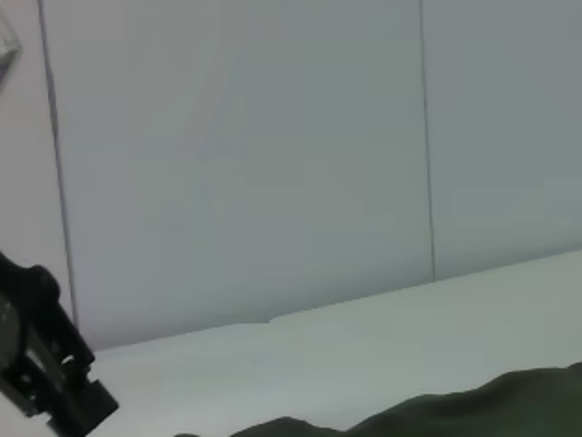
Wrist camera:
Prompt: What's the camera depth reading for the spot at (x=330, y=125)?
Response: roughly 107.1 cm

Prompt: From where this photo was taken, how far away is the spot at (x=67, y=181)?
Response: roughly 93.3 cm

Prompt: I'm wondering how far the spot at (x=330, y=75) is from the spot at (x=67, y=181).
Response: roughly 27.6 cm

